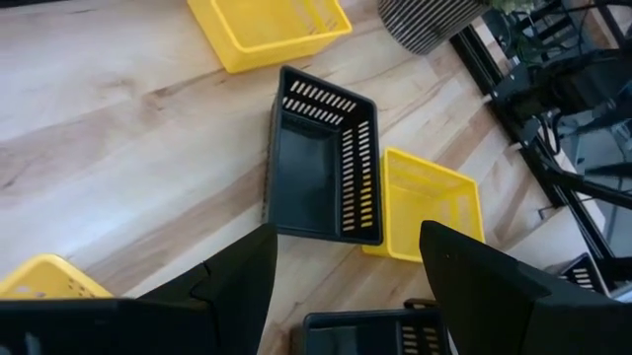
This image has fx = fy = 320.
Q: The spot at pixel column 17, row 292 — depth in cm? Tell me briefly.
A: 16.6cm from the camera.
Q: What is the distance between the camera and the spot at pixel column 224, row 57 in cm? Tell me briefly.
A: Close to 31.0cm.
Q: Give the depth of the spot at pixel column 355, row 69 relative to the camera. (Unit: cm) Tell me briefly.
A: 42.8cm from the camera.
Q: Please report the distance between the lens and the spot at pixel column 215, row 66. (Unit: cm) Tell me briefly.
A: Close to 31.7cm.
